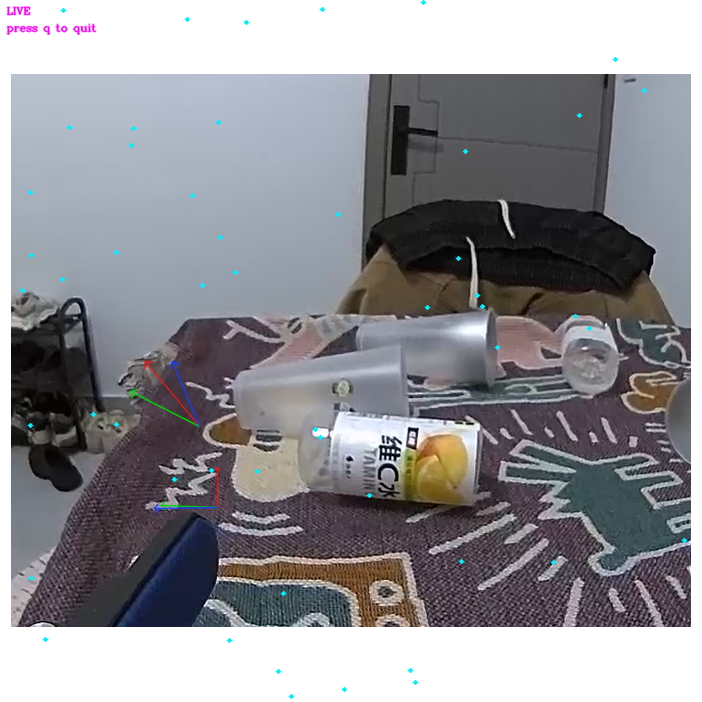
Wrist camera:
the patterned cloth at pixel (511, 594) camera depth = 1.0 feet
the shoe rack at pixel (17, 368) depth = 5.9 feet
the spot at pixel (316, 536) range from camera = 1.2 feet
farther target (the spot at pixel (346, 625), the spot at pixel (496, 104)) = the spot at pixel (496, 104)
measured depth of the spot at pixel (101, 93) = 5.6 feet
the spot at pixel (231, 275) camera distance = 6.4 feet
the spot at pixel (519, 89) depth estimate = 5.8 feet
